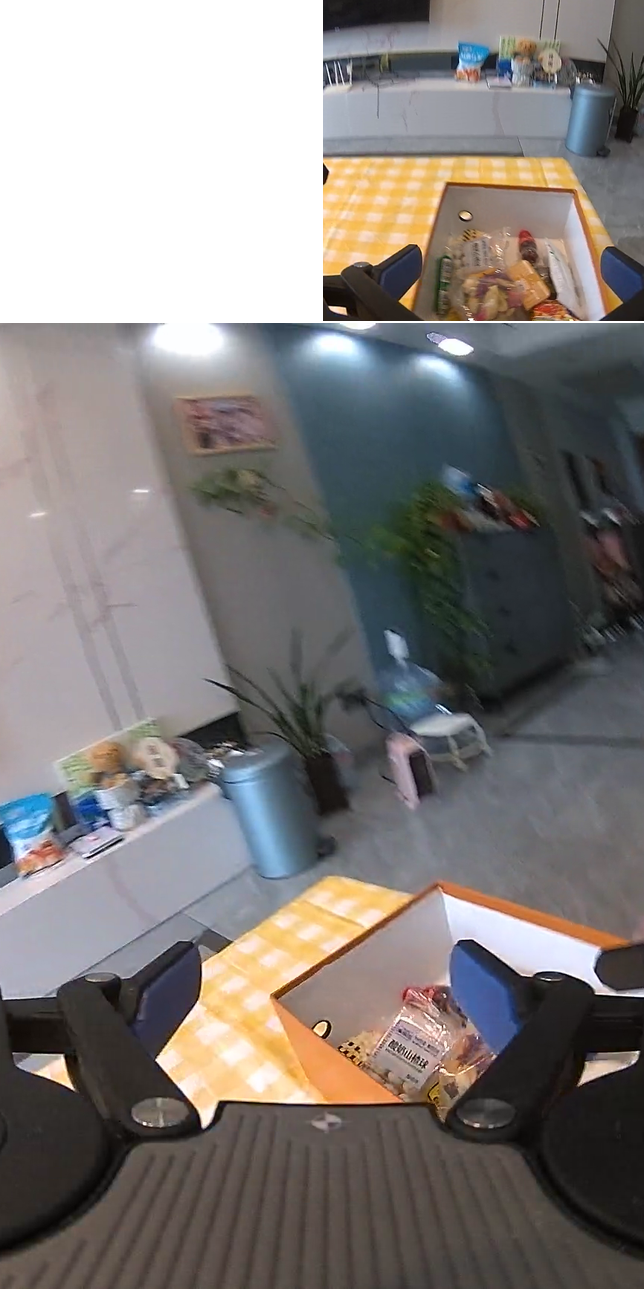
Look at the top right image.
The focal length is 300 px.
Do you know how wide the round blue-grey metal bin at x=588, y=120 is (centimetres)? 23.7 cm
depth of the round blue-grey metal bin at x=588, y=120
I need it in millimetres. 1634 mm
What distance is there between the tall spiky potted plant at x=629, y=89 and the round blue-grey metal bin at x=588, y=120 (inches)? 23.2 in
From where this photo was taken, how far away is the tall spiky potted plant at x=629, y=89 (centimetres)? 193.8 cm
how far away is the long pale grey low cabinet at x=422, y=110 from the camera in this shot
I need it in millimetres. 1700 mm
